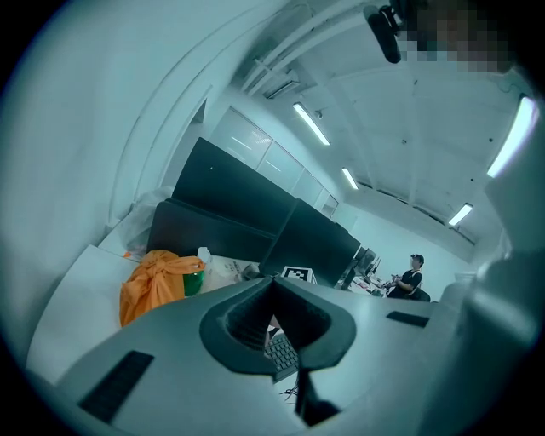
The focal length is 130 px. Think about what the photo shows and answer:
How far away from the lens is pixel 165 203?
29.3 cm

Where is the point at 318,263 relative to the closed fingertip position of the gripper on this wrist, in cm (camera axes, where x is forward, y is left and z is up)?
(37.5, -18.4, -13.7)

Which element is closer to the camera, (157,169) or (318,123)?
(157,169)

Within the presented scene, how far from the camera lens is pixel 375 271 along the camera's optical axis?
2.371 meters

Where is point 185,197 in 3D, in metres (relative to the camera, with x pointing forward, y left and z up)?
(0.415, 0.311, 0.070)

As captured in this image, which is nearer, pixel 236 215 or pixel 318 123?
pixel 236 215

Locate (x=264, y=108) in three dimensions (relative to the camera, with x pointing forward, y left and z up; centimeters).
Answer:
(232.5, 14.6, 234.8)

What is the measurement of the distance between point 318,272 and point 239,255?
0.331m

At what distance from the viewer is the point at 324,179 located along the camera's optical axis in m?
4.067

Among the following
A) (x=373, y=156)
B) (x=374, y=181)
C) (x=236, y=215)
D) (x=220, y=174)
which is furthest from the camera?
(x=374, y=181)

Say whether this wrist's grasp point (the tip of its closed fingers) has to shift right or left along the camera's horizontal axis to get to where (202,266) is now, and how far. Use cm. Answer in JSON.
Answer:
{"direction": "left", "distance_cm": 18.1}

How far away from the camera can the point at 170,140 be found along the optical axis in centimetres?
84.5

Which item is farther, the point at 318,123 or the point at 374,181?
the point at 374,181

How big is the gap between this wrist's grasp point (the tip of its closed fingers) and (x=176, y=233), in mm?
364

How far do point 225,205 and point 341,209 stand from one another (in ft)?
17.782

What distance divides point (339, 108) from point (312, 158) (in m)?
1.620

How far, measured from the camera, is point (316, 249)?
0.448m

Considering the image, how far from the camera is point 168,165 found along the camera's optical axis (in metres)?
1.032

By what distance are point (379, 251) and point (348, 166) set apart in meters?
3.269

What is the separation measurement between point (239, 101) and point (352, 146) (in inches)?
123.79

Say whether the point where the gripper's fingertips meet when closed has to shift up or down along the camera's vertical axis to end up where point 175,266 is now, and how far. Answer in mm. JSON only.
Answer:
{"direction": "down", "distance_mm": 59}

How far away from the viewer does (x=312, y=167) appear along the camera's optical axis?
11.859 ft

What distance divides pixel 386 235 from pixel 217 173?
17.186ft

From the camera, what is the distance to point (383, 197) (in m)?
3.946

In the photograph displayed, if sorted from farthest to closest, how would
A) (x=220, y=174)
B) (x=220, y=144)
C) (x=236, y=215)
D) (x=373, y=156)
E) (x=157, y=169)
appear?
1. (x=373, y=156)
2. (x=220, y=144)
3. (x=157, y=169)
4. (x=236, y=215)
5. (x=220, y=174)

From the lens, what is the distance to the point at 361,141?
259.4 centimetres

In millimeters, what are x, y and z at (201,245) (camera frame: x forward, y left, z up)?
(385, 226, -95)
